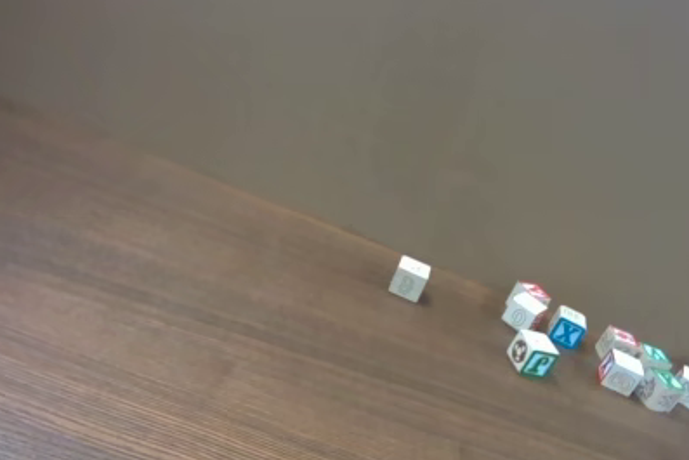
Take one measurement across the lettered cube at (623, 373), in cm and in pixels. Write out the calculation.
Actual span ~ 3.8 cm
Endpoints: (601, 362), (638, 381)
Span in the image = sqrt((638 - 601)**2 + (381 - 362)**2) = 42 px
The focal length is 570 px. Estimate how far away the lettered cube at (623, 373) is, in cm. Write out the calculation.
Depth = focal length * actual span / span in the image = 570 * 3.8 / 42 = 51.6 cm
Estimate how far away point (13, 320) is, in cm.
32.8
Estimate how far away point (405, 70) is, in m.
0.541
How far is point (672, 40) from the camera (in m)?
0.510
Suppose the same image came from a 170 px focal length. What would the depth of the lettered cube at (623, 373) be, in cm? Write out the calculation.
Depth = focal length * actual span / span in the image = 170 * 3.8 / 42 = 15.4 cm
